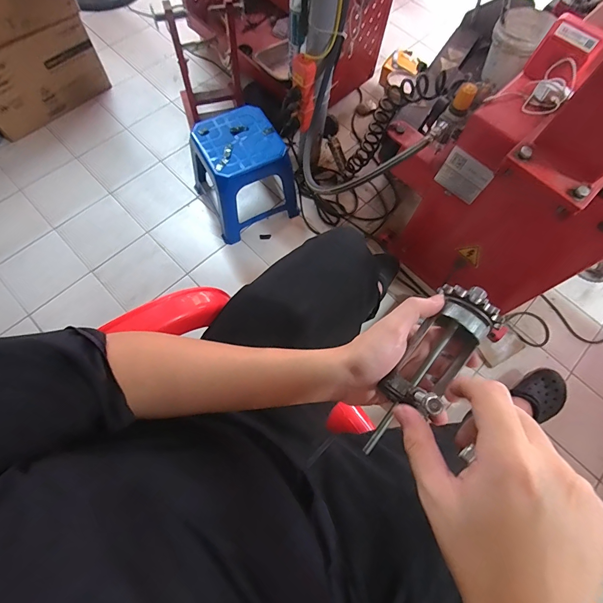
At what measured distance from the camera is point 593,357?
3.512ft

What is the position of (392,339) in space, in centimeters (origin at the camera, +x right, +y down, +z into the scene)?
(7.4, 3.1, 28.3)

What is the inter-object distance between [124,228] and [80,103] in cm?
64.0

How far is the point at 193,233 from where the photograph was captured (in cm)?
115.1

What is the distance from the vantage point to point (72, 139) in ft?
4.202

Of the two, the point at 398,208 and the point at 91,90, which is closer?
the point at 398,208

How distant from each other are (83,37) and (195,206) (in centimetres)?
70.9

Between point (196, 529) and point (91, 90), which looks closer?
point (196, 529)

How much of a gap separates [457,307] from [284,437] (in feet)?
0.828

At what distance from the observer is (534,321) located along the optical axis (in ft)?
3.616

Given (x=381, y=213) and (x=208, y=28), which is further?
(x=208, y=28)

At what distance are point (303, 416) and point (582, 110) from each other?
0.627 metres

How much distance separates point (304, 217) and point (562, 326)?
35.22 inches

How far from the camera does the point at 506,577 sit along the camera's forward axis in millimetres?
158

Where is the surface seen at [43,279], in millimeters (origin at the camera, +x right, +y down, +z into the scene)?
(-808, -68, 1094)

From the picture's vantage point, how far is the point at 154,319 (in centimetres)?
43.5

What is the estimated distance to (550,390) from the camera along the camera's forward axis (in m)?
0.919

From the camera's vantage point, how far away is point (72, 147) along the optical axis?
1.268 meters

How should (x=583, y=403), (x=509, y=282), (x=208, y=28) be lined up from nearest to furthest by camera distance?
(x=509, y=282), (x=583, y=403), (x=208, y=28)

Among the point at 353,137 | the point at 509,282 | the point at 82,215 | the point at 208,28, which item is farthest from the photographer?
the point at 208,28

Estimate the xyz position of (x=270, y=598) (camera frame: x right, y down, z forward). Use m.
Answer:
(-0.022, 0.215, 0.253)

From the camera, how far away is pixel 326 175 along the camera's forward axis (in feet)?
4.135

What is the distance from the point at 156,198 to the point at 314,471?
1.077 metres
